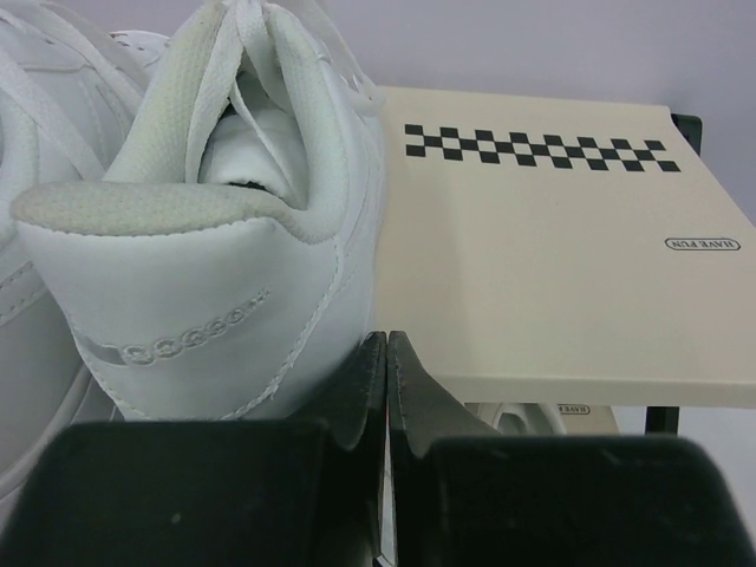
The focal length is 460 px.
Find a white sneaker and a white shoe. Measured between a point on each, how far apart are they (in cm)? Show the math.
White sneaker: pixel (216, 295), depth ≈ 8.2 cm
White shoe: pixel (72, 85), depth ≈ 13.3 cm
Offset across the image ≈ 8.6 cm
Depth offset = 13.3 − 8.2 = 5.1 cm
Distance = √(offset across the image² + depth offset²) = √(8.6² + 5.1²) = 10.0 cm
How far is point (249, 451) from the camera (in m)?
0.033
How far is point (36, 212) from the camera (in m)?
0.068
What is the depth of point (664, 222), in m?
0.267
